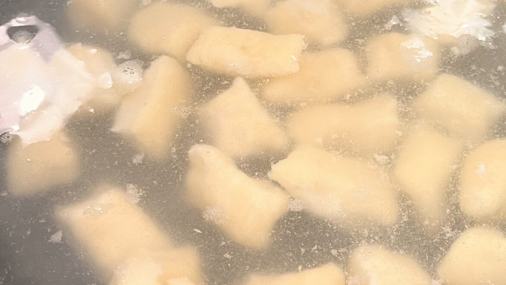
Query: What would a ruler say the gnocchi dough piece near (x=123, y=234) is, lengthwise, in cm?
Result: 5.7cm.
Query: Ignore everything else; how wide is the gnocchi dough piece near (x=123, y=234), in cm?
Result: 2.9cm.
